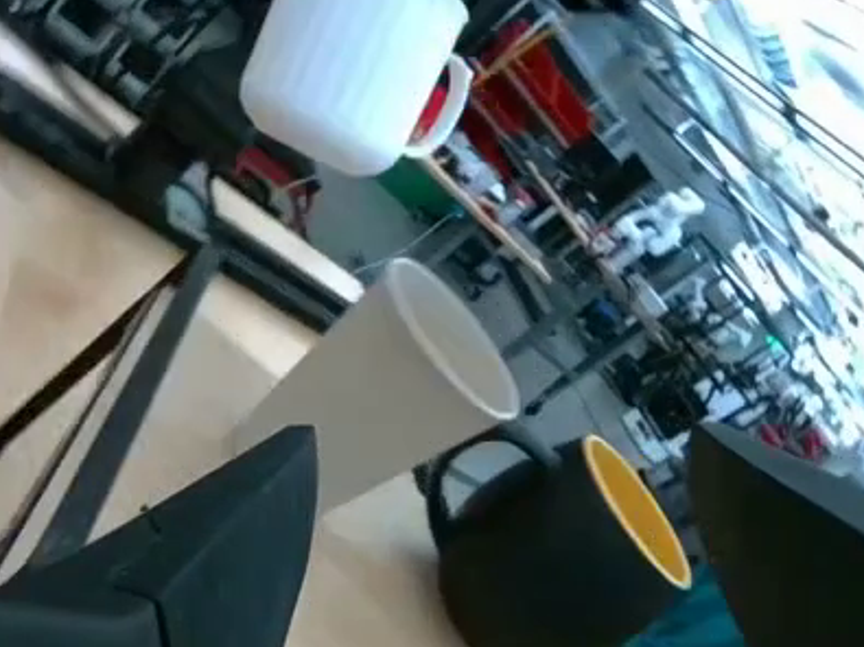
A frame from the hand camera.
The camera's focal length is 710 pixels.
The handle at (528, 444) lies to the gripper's right.
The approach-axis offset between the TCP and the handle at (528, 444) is 198 millimeters.
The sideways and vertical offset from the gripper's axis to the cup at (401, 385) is 23 millimeters left and 58 millimeters down.
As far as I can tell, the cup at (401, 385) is 267 millimeters from the camera.
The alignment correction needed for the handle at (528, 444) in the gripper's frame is 34 millimeters right and 112 millimeters down.
